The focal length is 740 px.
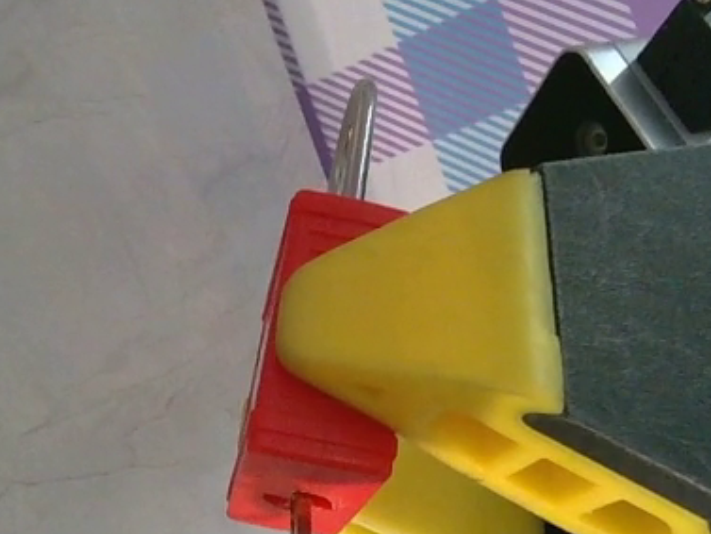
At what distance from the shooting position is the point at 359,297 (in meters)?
0.10

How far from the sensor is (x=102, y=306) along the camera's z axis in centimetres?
29.3

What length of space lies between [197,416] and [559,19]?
45.1cm

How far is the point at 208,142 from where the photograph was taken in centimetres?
43.0

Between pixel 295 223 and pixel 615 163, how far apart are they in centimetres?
4.6

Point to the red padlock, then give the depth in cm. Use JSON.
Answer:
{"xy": [306, 431], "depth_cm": 9.8}

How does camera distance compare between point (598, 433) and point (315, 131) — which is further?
point (315, 131)

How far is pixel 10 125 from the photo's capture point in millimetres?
280

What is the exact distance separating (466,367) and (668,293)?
0.03 m

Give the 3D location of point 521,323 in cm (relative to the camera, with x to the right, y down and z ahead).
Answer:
(1.9, 0.7, 8.6)

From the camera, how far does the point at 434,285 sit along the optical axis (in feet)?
0.31

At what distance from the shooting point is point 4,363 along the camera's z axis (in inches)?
9.28

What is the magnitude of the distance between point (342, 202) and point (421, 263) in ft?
0.09

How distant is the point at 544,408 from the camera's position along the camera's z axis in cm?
8.2

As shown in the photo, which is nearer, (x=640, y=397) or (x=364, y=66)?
(x=640, y=397)

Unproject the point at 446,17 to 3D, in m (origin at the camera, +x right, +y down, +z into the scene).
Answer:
(0.074, -0.204, 0.639)

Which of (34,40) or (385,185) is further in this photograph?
(385,185)

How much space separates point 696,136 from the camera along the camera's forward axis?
6.33 inches
